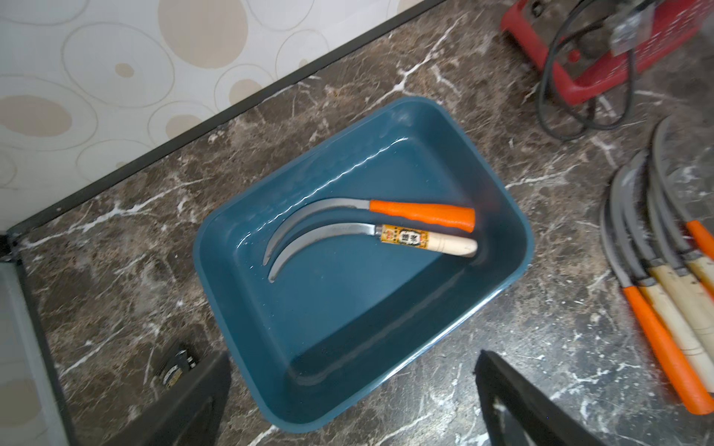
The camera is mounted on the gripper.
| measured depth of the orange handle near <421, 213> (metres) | 0.344 |
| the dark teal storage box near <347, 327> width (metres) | 0.249 |
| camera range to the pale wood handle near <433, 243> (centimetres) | 32.9 |
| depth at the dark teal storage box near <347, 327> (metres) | 0.329 |
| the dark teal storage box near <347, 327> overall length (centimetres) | 35.1 |
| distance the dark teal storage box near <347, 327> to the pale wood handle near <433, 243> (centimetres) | 15.3 |
